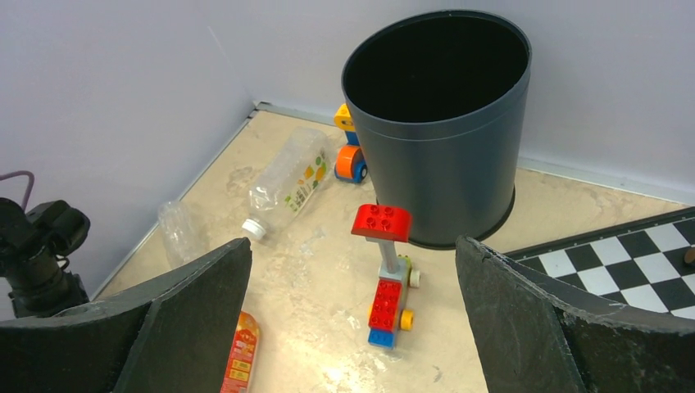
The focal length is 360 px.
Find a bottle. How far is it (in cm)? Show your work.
Position in the image: (288, 182)
Opposite edges: (265, 168), (306, 200)
Size in pixels = √((306 − 265)² + (200 − 168)²) = 52 px
Physical size ≈ 9.4 cm
Depth = focal length × physical size ÷ size in pixels = 360 × 9.4 ÷ 52 = 65.1 cm
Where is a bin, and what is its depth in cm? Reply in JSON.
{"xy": [438, 73], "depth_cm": 53.6}
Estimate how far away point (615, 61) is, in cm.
43.7
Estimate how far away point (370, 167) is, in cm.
49.4
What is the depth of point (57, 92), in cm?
58.9
